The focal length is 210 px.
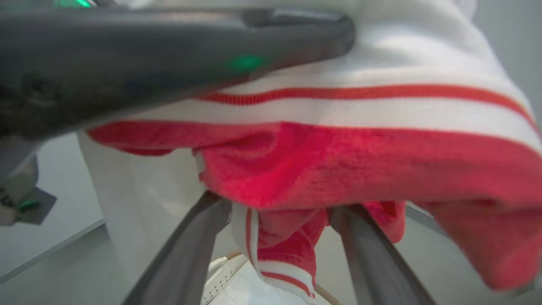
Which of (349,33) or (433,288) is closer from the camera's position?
(349,33)

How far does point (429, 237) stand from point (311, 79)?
0.787 meters

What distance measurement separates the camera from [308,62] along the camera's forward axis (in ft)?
0.210

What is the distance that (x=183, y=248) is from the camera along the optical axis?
0.066 m

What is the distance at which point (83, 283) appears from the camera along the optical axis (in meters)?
0.466

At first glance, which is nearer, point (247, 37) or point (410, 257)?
point (247, 37)

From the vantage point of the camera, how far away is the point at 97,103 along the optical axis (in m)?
0.050

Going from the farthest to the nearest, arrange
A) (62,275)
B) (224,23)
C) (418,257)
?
1. (418,257)
2. (62,275)
3. (224,23)

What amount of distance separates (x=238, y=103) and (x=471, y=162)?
0.227ft

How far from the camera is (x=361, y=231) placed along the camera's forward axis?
0.072m

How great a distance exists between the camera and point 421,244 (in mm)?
603

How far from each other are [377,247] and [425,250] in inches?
28.05

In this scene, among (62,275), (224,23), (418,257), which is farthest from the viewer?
(418,257)

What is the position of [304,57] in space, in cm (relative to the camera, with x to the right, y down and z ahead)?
(1.0, -2.8, 6.2)

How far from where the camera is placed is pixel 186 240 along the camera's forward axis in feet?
0.226

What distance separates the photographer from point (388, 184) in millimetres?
62

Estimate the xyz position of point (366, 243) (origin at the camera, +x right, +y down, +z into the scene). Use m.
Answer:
(0.031, 0.030, 0.067)

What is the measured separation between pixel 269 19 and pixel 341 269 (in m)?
0.611

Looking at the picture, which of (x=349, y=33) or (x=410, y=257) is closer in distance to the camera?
(x=349, y=33)

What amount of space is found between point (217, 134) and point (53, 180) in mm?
562

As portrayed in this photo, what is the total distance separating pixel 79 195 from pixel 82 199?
0.046 feet

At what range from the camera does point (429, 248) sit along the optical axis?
1.941ft

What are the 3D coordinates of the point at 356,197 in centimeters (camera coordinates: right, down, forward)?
(2.8, 1.5, 6.7)
